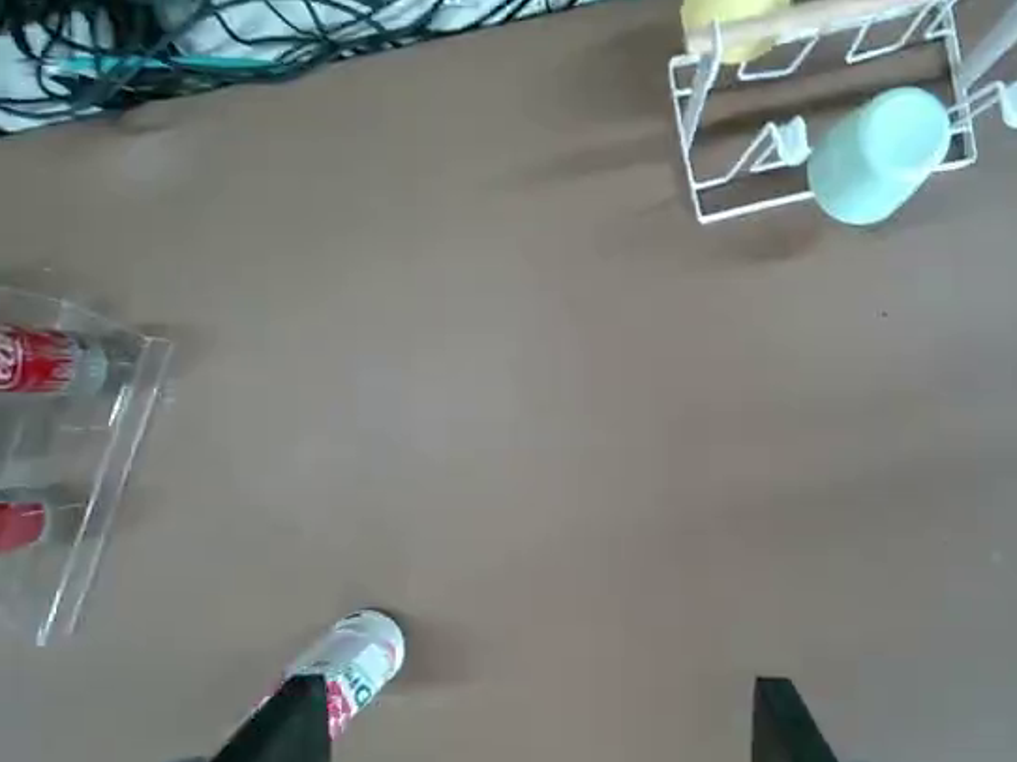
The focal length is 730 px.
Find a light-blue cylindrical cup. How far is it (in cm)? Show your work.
Location: (875, 158)
Endpoints: (823, 210), (935, 98)
Apparent size = √((935 − 823)² + (210 − 98)²) = 158 px
Real size ≈ 10.1 cm
Depth = focal length × real size ÷ apparent size = 730 × 10.1 ÷ 158 = 46.7 cm
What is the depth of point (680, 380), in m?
0.618
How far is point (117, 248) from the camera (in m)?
0.631
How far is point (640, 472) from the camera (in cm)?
62.4
